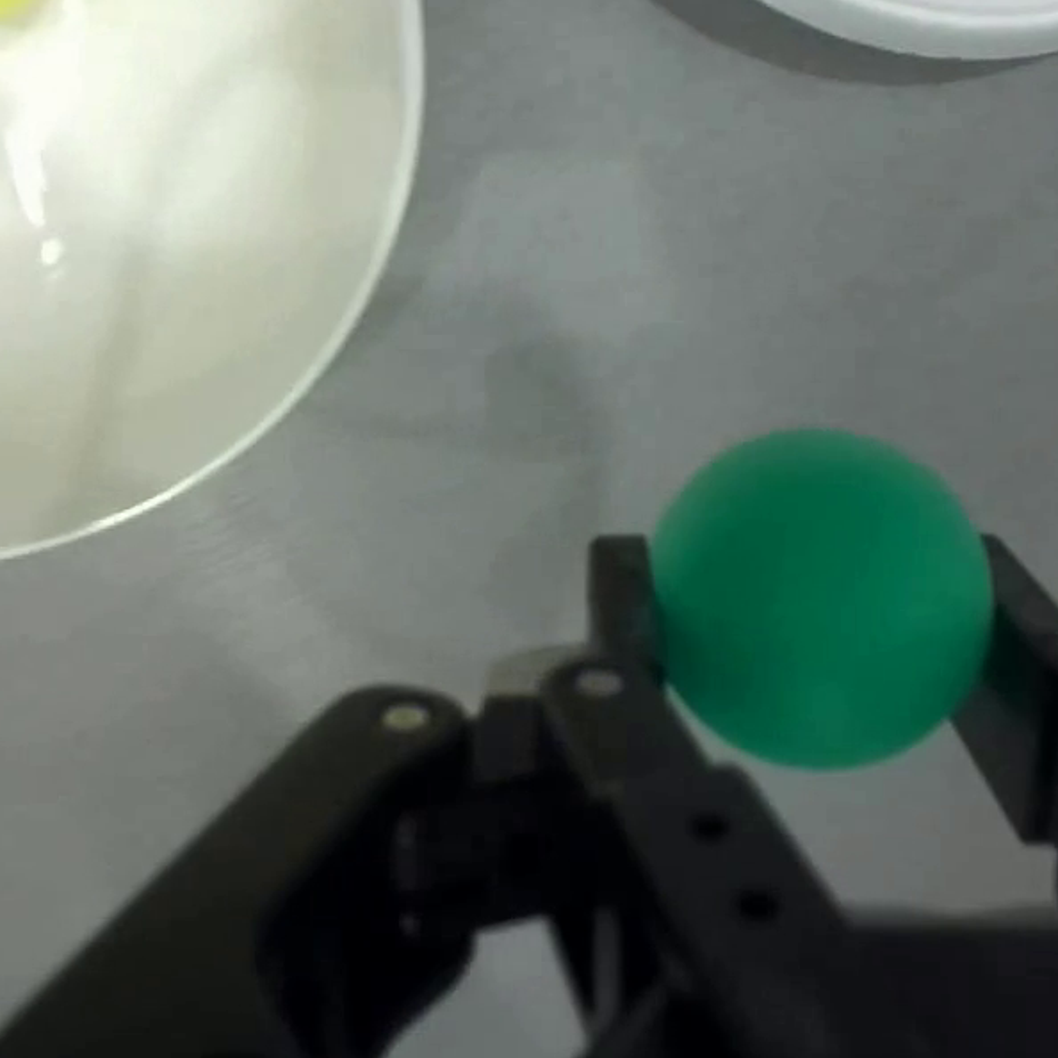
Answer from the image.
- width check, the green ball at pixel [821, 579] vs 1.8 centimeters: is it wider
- Yep.
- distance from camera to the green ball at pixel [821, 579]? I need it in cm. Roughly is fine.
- 14 centimeters.
